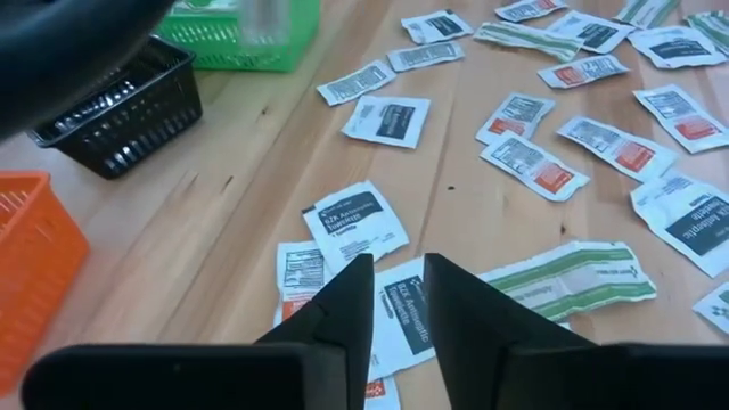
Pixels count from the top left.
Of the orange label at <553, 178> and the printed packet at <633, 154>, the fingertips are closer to the orange label.
